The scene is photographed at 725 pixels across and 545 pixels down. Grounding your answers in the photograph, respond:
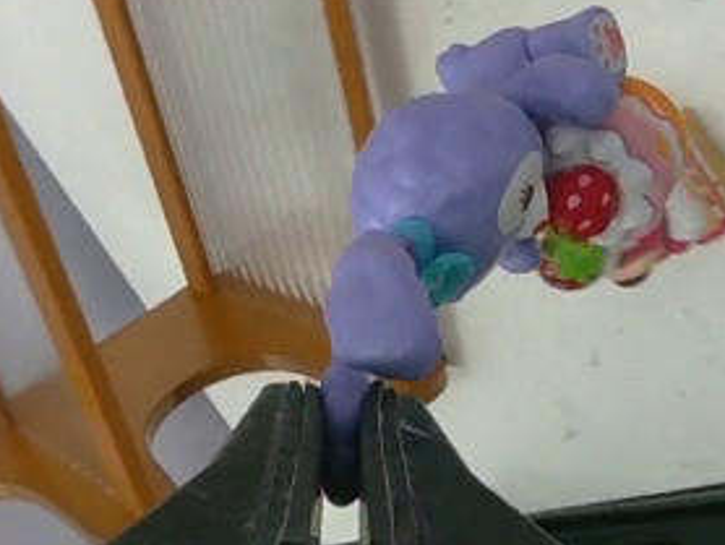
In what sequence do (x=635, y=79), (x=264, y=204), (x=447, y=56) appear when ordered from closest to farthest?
1. (x=447, y=56)
2. (x=635, y=79)
3. (x=264, y=204)

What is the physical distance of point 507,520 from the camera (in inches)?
3.57

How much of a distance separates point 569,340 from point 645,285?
5.4 centimetres

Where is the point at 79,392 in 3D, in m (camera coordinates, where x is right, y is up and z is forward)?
(-0.114, -0.048, 0.413)

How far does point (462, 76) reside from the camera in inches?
7.55

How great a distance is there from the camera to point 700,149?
0.333 m

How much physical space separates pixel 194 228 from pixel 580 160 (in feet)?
1.420

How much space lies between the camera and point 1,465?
1.640ft

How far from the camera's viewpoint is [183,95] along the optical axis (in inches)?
21.37

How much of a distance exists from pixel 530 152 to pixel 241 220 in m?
0.422

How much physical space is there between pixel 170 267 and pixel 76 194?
0.324 ft

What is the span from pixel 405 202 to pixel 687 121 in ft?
0.703

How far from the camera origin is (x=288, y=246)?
21.73 inches

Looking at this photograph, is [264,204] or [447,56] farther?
[264,204]

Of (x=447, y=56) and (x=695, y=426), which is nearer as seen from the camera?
(x=447, y=56)

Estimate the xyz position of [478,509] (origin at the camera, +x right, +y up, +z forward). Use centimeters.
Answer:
(1.0, -2.1, 9.3)

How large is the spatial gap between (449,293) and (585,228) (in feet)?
0.101

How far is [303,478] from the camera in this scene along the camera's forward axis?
0.104m

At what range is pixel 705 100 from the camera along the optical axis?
33.0 centimetres

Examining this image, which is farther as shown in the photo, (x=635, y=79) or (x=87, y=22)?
(x=87, y=22)

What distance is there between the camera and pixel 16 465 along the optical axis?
1.632 feet

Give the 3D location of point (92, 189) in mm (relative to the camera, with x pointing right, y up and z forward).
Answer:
(-184, 57, 696)

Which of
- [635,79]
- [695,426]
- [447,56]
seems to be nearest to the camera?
[447,56]
